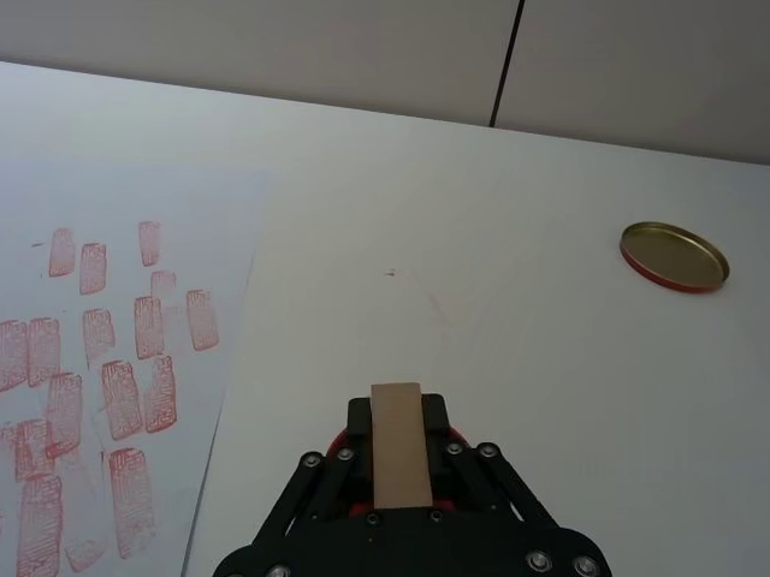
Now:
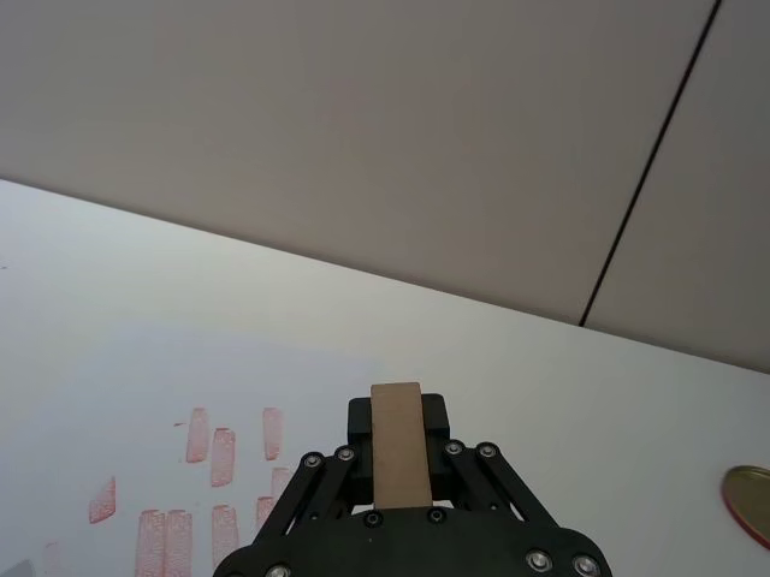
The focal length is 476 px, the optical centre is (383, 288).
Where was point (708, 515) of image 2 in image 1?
[606, 267]
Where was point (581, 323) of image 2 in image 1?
[491, 124]
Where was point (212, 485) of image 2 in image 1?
[81, 293]
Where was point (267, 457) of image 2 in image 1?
[145, 263]
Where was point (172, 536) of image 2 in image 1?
[36, 341]
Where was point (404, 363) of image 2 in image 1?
[300, 171]
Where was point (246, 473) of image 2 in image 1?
[121, 279]
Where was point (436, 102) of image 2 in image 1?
out of view
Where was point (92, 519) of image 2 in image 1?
out of view
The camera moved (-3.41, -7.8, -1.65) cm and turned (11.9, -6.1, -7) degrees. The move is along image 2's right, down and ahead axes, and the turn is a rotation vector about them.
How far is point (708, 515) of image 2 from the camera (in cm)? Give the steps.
Same point in image 1: (606, 267)
Lens distortion: small
With the camera's turn undone = (606, 267) rotated by (-11.9, 6.1, 7) degrees = (671, 401)
Disparity in y = 401 − 515 = -114 px
Pixels from centre = 401 − 288 = 113 px
Depth = (focal length × move down − pixels from centre × move ahead) / disparity = (476 × (-7.8) − 113 × (-1.65)) / (-114) = (-3712.8 − (-186.45)) / (-114) = -3526.35 / (-114) = 30.9 cm
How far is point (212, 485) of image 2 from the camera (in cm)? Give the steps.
Same point in image 1: (81, 293)
Lens distortion: small
With the camera's turn undone = (81, 293) rotated by (-11.9, 6.1, 7) degrees = (139, 357)
Disparity in y = 357 − 485 = -128 px
Pixels from centre = 357 − 288 = 69 px
Depth = (focal length × move down − pixels from centre × move ahead) / disparity = (476 × (-7.8) − 69 × (-1.65)) / (-128) = (-3712.8 − (-113.85)) / (-128) = -3598.95 / (-128) = 28.1 cm
